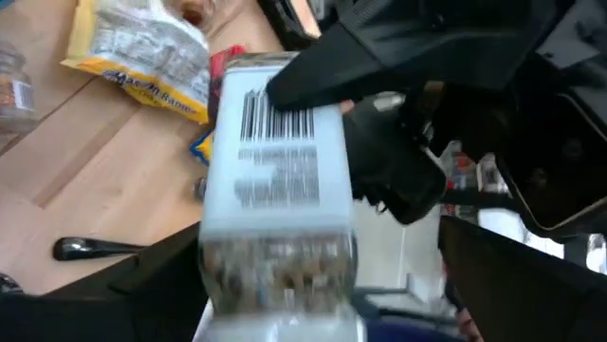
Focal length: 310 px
Q: To slide the ramen packet at <137, 47> horizontally in the image until it touches the spice jar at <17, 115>, which way does the ramen packet at <137, 47> move, left or right?
A: Left.
Q: If the image were flipped so that left becomes right, which side of the spice jar would the ramen packet at <137, 47> be on, right or left?
A: Left.
